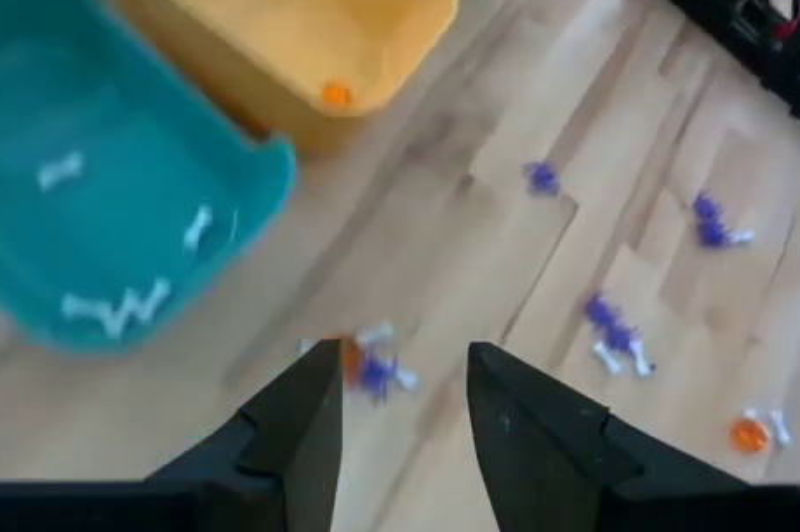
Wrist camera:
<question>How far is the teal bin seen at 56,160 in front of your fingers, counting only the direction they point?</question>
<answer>Around 22.0cm</answer>
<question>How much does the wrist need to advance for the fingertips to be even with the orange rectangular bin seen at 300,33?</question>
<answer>Around 32.9cm</answer>
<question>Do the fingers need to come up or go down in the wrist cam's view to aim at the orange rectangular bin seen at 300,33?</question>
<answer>Up</answer>
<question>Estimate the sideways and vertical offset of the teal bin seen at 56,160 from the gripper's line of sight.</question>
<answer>Left: 18.0cm, then up: 0.4cm</answer>
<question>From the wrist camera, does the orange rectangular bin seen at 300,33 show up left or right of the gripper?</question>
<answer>Left</answer>
